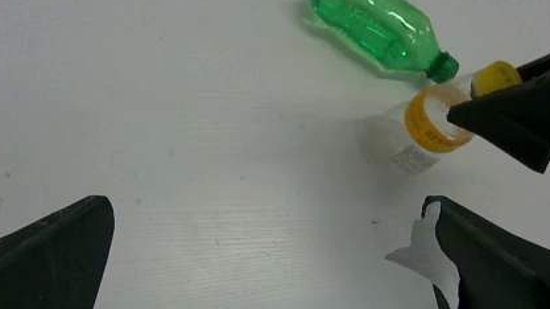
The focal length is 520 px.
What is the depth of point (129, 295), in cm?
36.1
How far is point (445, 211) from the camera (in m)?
0.130
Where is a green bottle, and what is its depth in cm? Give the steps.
Pixel: (377, 24)
Edges: (365, 58), (407, 2)
Apparent size = √((407 − 365)² + (58 − 2)²) = 70 px
True size ≈ 6.4 cm
Distance from the camera = focal length × true size ÷ apparent size = 520 × 6.4 ÷ 70 = 47.5 cm
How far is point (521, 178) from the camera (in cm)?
53.7
